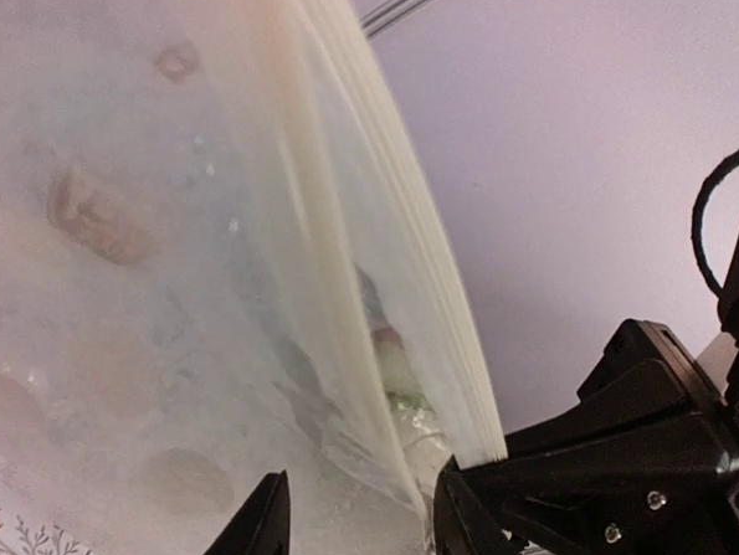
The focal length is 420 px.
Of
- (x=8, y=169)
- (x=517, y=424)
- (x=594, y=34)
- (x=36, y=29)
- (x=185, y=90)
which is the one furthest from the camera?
(x=517, y=424)

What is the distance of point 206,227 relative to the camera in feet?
1.423

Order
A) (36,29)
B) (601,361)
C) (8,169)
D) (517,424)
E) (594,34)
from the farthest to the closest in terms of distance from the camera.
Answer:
(517,424) → (594,34) → (36,29) → (8,169) → (601,361)

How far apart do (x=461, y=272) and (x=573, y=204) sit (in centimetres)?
20.8

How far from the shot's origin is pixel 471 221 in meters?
0.652

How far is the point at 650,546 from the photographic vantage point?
0.103 m

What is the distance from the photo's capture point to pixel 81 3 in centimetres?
33.8

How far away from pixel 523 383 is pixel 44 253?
0.662m

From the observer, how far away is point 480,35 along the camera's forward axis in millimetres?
601

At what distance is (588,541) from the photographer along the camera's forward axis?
0.353 feet

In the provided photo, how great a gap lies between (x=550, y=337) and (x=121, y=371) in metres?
0.586

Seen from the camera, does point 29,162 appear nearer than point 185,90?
Yes

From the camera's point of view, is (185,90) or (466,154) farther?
(466,154)

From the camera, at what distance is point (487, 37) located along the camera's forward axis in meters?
0.597

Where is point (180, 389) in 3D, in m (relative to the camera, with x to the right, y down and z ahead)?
(-0.159, 0.095, 0.325)

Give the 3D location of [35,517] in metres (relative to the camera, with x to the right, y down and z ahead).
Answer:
(-0.208, 0.151, 0.178)

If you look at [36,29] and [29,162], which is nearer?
[29,162]

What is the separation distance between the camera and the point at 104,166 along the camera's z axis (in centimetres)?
34.0

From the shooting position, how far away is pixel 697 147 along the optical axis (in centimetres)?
48.6

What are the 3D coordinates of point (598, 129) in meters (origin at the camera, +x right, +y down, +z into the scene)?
(0.346, -0.222, 0.551)

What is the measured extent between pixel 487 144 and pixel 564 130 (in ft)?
0.409

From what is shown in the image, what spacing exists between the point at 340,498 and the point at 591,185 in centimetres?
54.7

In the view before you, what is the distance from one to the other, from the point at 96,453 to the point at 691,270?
0.751 meters
